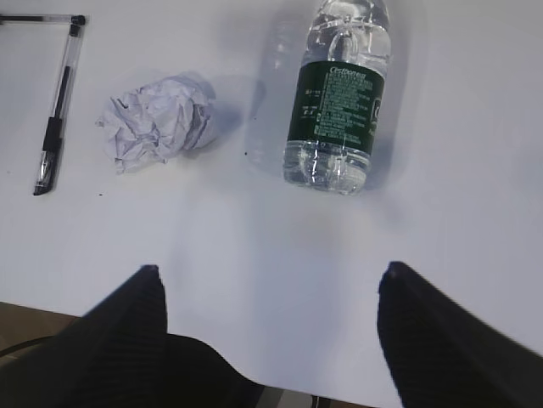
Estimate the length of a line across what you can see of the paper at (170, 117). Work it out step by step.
Real size ≈ 9.0 cm
Edge pixels: (107, 140), (215, 102)
Size in pixels = √((215 − 107)² + (140 − 102)²) = 114 px
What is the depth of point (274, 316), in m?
0.323
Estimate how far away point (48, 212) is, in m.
0.362
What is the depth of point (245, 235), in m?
0.331
